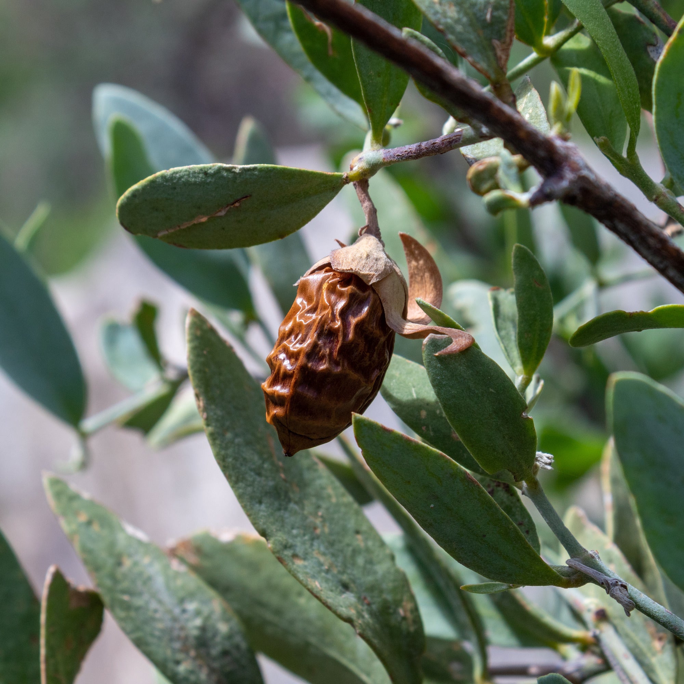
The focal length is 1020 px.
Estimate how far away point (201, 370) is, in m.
0.100
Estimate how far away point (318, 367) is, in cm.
9.4
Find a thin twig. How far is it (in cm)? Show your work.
Pixel: (413, 152)
Opposite edges: (347, 172), (487, 132)
Apparent size = sqrt((487 - 347)**2 + (172 - 132)**2) = 146 px
Physical size ~ 1.2 cm
Distance = focal length * physical size / apparent size = 1020 * 1.2 / 146 = 8.4 cm
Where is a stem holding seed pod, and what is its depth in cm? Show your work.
Pixel: (347, 333)
Opposite edges: (281, 444), (409, 235)
Apparent size = sqrt((409 - 281)**2 + (444 - 235)**2) = 245 px
Physical size ~ 2.3 cm
Distance = focal length * physical size / apparent size = 1020 * 2.3 / 245 = 9.6 cm
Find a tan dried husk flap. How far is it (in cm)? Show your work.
Pixel: (396, 286)
Opposite edges: (349, 245), (469, 345)
Apparent size = sqrt((469 - 349)**2 + (345 - 245)**2) = 156 px
Physical size ~ 1.4 cm
Distance = focal length * physical size / apparent size = 1020 * 1.4 / 156 = 9.2 cm
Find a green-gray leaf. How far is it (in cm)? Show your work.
Pixel: (225, 203)
Opposite edges: (116, 213), (340, 188)
Apparent size = sqrt((340 - 116)**2 + (213 - 188)**2) = 225 px
Physical size ~ 2.0 cm
Distance = focal length * physical size / apparent size = 1020 * 2.0 / 225 = 9.1 cm
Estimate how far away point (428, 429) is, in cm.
9.5
